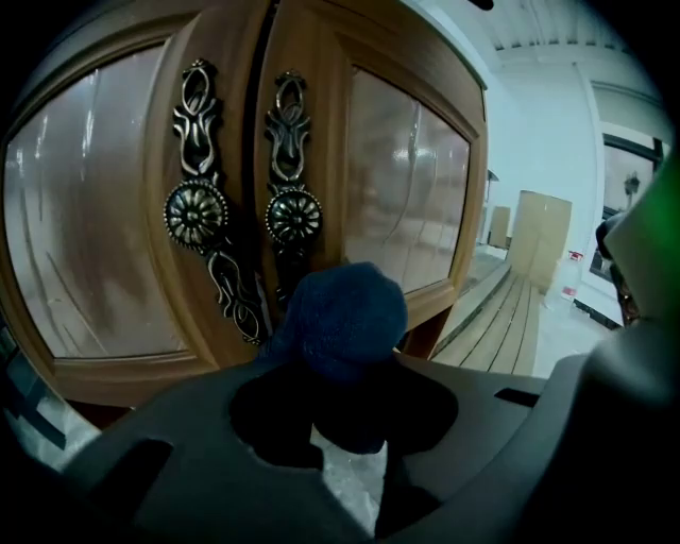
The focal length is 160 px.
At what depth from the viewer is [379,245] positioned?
11.7cm

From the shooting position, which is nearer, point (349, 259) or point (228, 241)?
point (228, 241)

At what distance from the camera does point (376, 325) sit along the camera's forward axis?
0.270 feet

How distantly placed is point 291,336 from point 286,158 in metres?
0.098

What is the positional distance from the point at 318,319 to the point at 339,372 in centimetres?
3.4

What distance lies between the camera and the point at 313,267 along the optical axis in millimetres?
89

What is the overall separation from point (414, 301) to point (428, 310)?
0.043m

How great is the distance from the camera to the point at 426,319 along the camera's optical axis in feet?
0.637

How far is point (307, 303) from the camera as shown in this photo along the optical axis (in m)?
0.094

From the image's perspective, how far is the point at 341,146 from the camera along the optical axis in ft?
0.239

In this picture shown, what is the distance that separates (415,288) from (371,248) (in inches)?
3.46

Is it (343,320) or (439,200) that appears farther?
(439,200)

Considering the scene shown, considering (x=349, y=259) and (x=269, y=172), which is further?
(x=349, y=259)

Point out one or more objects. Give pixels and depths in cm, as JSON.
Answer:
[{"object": "blue cloth", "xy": [345, 316], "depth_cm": 8.4}, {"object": "cabinet doors", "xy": [409, 175], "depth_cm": 10.7}]

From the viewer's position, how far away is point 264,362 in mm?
86

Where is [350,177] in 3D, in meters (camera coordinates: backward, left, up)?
(-0.087, -0.006, 0.054)

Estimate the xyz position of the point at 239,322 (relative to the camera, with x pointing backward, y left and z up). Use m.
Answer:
(-0.075, 0.053, -0.028)

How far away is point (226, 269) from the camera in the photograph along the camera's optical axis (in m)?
0.064
